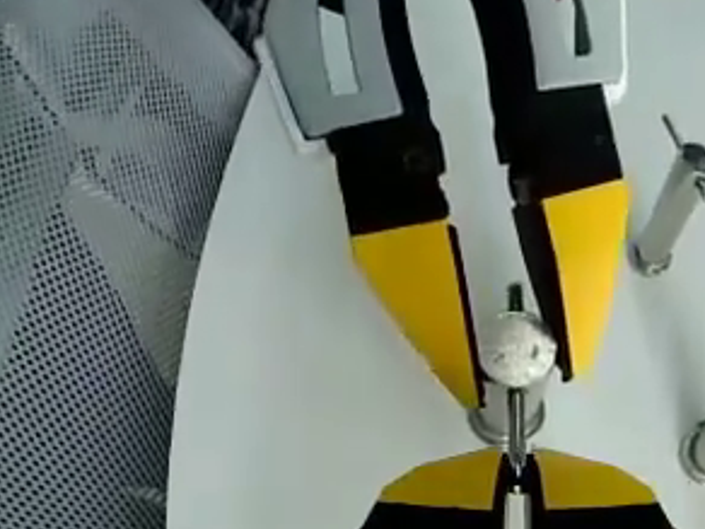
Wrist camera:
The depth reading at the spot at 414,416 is 7 inches.
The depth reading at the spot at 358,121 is 4 inches.
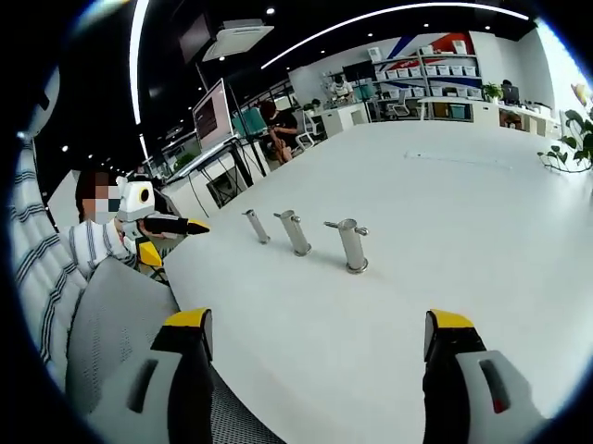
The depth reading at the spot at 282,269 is 10 inches.
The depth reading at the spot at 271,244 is 13 inches.
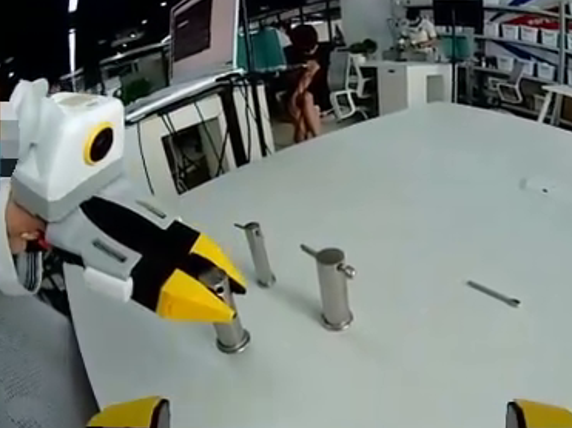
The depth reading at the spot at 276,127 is 102 inches.
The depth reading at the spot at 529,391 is 6 inches.
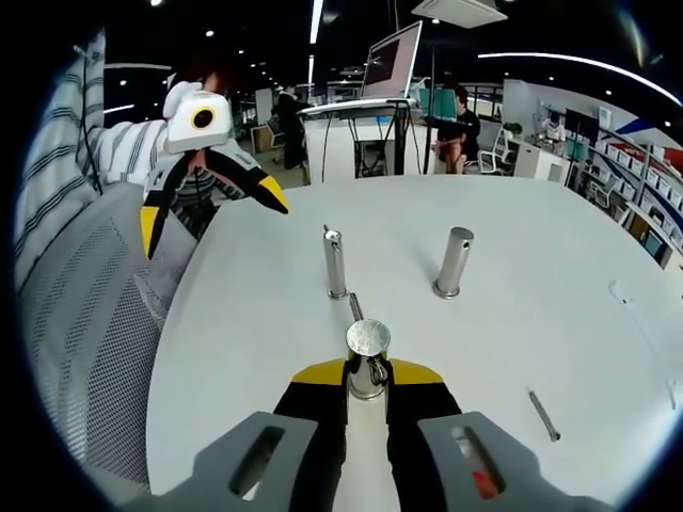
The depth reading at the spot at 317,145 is 66 inches.
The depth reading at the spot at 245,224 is 13 inches.
